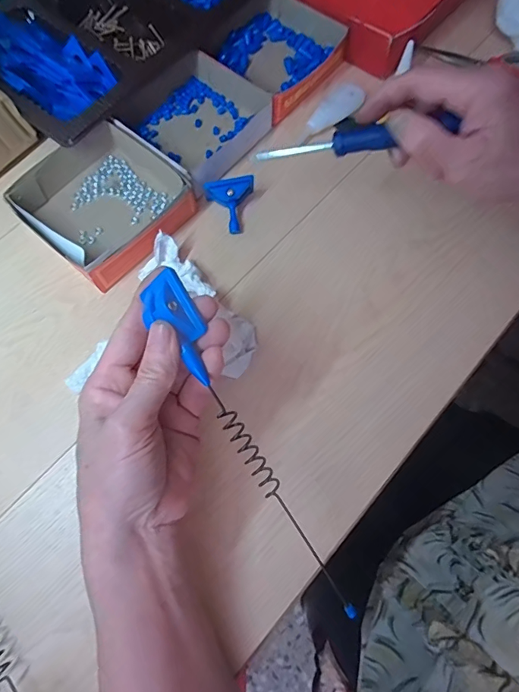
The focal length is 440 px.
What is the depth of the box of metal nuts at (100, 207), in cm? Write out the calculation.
Endpoints: (50, 248), (161, 152)
Real size ≈ 13.2 cm
Size in pixels = √((161 - 50)² + (248 - 152)²) = 147 px
Distance from the camera = focal length · real size / size in pixels = 440 · 13.2 / 147 = 39.5 cm
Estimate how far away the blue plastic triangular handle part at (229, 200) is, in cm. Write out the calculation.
Endpoints: (232, 178), (232, 234)
Real size ≈ 5.1 cm
Size in pixels = 234 - 178 = 56 px
Distance from the camera = focal length · real size / size in pixels = 440 · 5.1 / 56 = 40.1 cm
